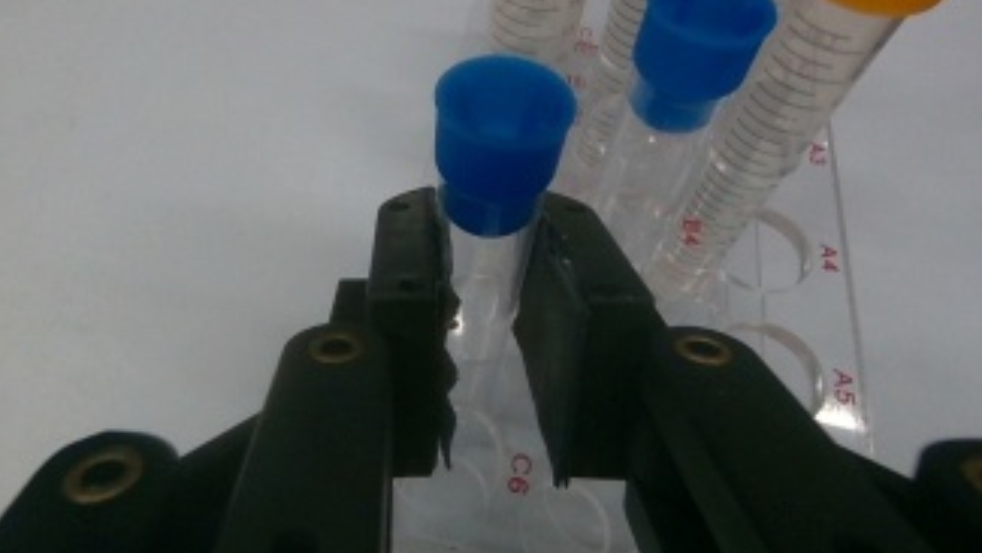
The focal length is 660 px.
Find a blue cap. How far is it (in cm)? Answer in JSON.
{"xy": [503, 98], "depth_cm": 7.3}
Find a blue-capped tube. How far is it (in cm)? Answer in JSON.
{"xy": [711, 13], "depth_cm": 8.5}
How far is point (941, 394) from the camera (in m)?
0.17
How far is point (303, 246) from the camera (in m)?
0.20
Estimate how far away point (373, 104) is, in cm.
23.4
